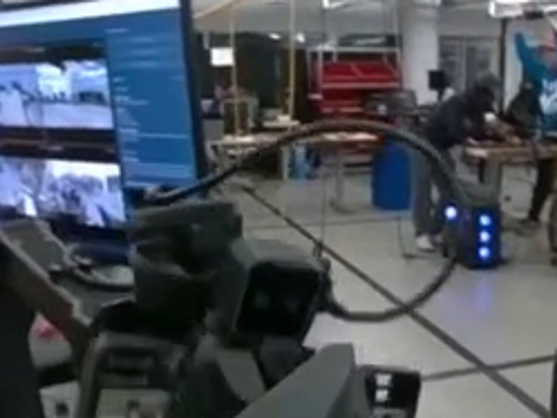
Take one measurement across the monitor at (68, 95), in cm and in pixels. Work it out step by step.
Physical size ≈ 36.9 cm
Endpoints: (55, 1), (88, 235)
Size in the image = √((88 − 55)² + (235 − 1)²) = 236 px
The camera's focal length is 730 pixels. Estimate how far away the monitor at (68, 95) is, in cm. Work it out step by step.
Depth = focal length × physical size / size in the image = 730 × 36.9 / 236 = 114.1 cm
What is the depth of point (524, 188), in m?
6.14
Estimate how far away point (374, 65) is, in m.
6.12
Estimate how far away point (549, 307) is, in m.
4.37
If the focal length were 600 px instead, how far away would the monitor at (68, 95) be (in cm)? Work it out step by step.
Depth = focal length × physical size / size in the image = 600 × 36.9 / 236 = 93.8 cm
